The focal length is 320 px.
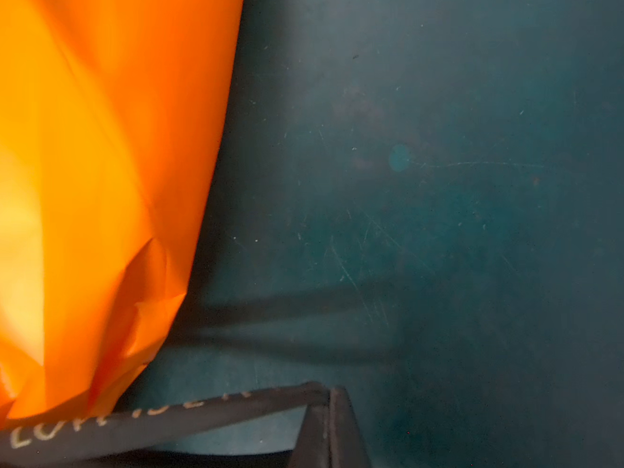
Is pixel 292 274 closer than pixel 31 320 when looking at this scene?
No

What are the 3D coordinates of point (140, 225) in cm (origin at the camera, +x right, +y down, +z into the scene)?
(-6.2, -0.3, 11.8)

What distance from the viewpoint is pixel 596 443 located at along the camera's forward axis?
120 mm

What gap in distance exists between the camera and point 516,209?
0.494ft

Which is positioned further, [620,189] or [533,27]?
[533,27]

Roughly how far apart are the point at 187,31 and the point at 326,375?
16.1 cm

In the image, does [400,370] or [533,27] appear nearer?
[400,370]

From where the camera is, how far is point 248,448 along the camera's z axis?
0.152 metres

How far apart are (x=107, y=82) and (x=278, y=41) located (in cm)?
13.6

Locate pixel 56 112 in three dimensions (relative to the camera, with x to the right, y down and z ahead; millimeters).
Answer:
(-86, -38, 109)

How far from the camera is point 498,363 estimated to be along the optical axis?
0.444 feet

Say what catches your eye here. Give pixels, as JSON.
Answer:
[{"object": "black ribbon", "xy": [135, 427]}]

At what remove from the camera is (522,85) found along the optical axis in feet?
0.547

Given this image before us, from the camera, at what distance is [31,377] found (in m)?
0.106

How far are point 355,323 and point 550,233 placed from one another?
0.099m

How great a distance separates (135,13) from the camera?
0.401 feet

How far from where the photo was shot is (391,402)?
0.142 m

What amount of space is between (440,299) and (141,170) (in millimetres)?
136
